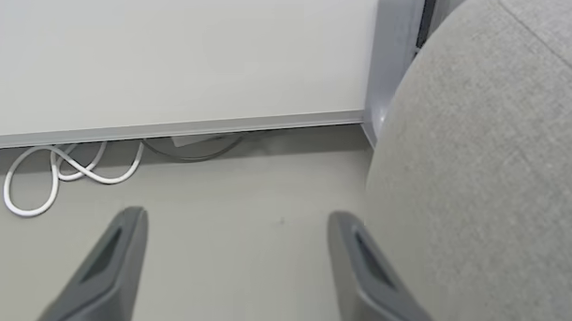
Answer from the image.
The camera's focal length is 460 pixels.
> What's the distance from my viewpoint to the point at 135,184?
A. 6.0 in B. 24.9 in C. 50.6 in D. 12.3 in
B
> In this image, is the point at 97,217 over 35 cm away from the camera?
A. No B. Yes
B
